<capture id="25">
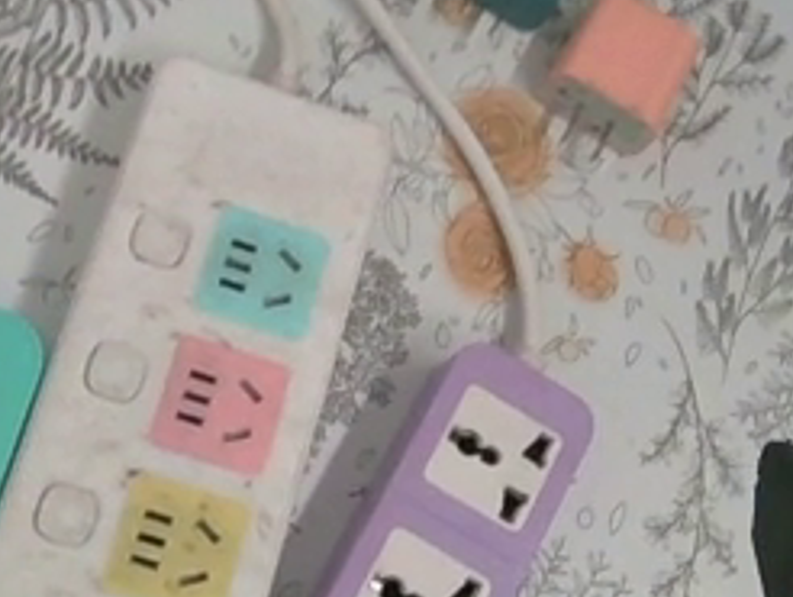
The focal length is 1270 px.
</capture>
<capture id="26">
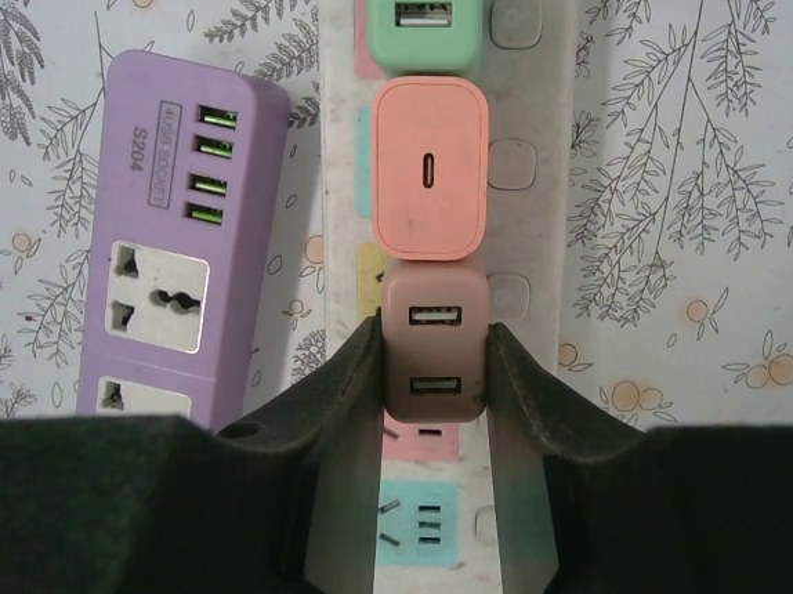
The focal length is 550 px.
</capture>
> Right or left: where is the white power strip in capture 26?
right
